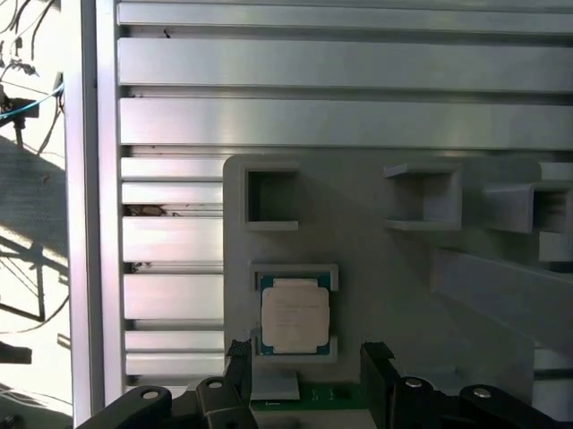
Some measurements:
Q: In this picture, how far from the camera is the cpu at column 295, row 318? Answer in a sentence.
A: The range from the camera to the cpu at column 295, row 318 is 8.9 inches.
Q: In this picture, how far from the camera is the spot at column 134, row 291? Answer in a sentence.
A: The range from the camera to the spot at column 134, row 291 is 9.6 inches.
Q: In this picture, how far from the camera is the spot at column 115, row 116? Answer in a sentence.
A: The range from the camera to the spot at column 115, row 116 is 9.3 inches.
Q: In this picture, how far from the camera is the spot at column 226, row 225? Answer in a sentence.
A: The range from the camera to the spot at column 226, row 225 is 9.3 inches.
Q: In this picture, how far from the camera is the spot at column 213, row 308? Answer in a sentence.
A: The range from the camera to the spot at column 213, row 308 is 9.6 inches.
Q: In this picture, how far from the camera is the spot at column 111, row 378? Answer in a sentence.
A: The range from the camera to the spot at column 111, row 378 is 9.7 inches.
